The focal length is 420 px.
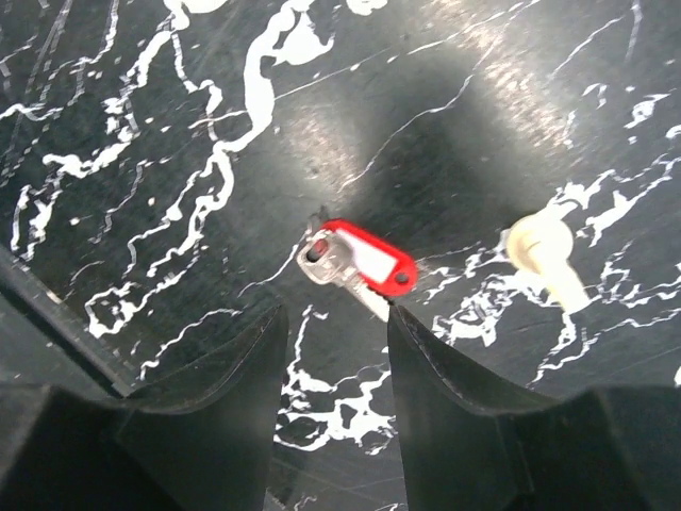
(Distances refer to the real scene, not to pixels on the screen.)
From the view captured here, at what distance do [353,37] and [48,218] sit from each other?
183mm

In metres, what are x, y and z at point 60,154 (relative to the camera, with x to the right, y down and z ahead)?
(-0.138, -0.051, 0.202)

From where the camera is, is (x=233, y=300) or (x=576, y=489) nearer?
(x=576, y=489)

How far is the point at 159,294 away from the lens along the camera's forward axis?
0.731 ft

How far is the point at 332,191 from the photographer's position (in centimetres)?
18.0

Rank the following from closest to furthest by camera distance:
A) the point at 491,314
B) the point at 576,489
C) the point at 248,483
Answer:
the point at 576,489
the point at 248,483
the point at 491,314

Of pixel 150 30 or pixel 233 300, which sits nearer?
pixel 150 30

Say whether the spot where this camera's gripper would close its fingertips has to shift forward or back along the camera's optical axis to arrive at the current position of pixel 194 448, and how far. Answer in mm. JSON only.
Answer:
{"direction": "back", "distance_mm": 93}

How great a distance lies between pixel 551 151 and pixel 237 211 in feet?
0.44

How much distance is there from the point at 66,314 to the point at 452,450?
0.834 ft

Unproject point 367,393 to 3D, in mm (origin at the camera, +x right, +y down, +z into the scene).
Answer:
(14, 70, 219)

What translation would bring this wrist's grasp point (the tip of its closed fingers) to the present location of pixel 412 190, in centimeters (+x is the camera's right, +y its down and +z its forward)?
(3.1, -4.9, 2.4)

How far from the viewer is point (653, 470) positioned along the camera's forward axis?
30 mm

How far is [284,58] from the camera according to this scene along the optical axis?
0.16 meters

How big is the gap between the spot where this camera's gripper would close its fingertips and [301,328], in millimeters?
67

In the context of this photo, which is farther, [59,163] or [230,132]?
[59,163]

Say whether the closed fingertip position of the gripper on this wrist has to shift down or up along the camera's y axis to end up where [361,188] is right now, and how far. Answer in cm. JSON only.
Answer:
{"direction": "up", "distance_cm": 5.0}

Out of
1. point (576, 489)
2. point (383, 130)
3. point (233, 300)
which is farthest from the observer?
point (233, 300)

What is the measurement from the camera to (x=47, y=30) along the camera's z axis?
17.9 cm

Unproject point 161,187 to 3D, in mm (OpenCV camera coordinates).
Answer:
(-85, -34, 197)

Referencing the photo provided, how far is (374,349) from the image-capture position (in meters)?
0.21

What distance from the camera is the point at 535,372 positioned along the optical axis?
0.633 ft

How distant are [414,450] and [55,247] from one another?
0.22 meters

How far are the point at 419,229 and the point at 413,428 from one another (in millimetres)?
96

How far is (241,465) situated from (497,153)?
0.14 meters

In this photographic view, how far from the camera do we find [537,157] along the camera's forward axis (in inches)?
6.22

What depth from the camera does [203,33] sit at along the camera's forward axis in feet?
0.55
